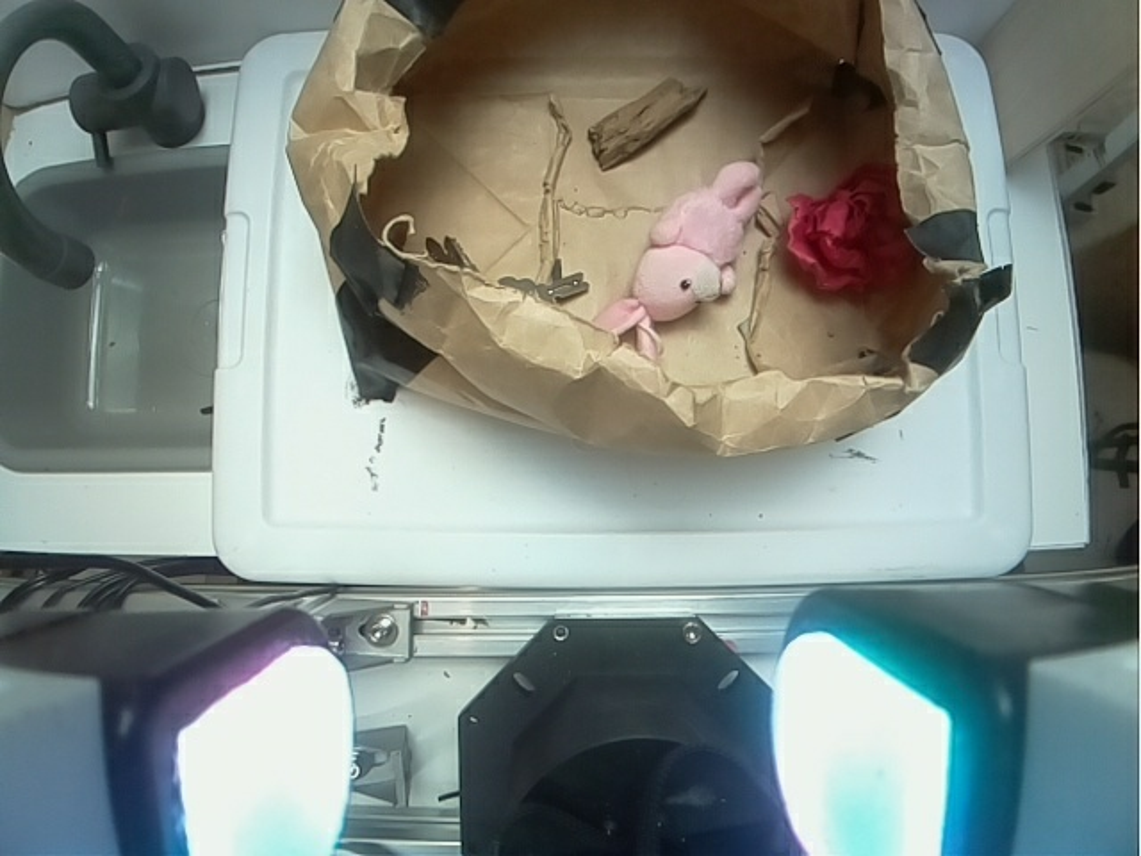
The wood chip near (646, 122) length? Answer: Roughly 2.6 inches.
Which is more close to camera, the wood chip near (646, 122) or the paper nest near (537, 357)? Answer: The paper nest.
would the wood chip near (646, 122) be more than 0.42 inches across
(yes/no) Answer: Yes.
